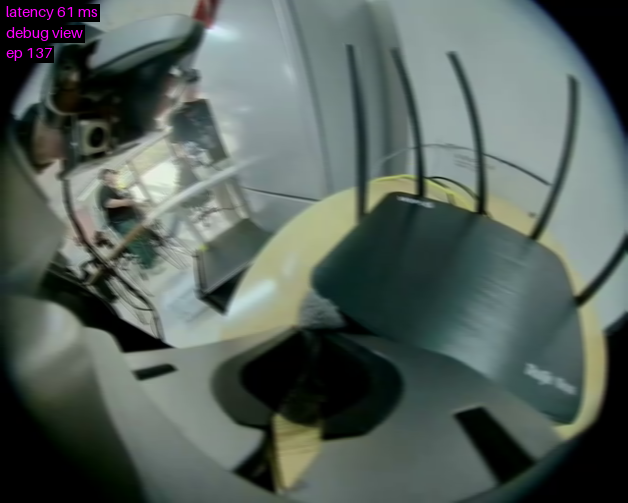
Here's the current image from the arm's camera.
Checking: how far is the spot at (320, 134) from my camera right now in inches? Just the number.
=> 11.2
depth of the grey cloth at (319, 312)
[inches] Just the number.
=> 3.9
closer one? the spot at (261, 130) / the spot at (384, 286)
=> spot at (384, 286)
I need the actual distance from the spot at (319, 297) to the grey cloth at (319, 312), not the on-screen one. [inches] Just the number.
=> 0.5
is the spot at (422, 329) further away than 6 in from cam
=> no
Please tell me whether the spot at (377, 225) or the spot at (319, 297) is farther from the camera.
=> spot at (377, 225)
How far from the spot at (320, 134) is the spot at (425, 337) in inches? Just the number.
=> 15.1
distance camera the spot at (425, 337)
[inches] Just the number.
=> 2.5
